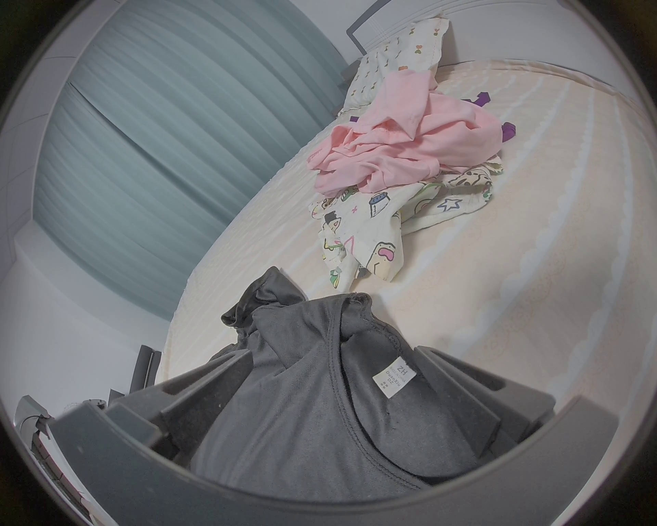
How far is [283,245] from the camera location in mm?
362

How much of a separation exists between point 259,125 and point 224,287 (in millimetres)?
1231

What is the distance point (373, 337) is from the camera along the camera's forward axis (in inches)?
5.35

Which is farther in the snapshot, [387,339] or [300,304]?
[300,304]

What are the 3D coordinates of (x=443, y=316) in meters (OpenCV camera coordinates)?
(0.093, 0.043, 0.124)

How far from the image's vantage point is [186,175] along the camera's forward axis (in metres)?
1.062

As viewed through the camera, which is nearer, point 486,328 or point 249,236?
point 486,328

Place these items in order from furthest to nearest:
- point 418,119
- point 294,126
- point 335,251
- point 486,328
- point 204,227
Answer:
point 204,227
point 294,126
point 335,251
point 418,119
point 486,328

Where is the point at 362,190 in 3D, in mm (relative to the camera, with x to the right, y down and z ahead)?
(38, -80, 185)

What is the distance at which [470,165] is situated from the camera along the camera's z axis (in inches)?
5.41

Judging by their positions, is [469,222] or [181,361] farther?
[181,361]

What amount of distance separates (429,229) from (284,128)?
55.97 inches

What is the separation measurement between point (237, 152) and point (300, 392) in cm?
150.3

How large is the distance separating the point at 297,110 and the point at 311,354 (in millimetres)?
1535

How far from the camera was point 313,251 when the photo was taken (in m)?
0.280

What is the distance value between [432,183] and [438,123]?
58 millimetres

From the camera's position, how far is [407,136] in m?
0.136

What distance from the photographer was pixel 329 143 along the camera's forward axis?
0.217 m

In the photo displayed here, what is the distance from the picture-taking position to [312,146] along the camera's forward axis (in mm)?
808

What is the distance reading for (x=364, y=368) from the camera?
0.122 m

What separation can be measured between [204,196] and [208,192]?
47mm

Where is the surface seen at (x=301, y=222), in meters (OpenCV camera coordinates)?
(-0.056, -0.086, 0.368)

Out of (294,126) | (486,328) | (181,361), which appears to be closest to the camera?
(486,328)
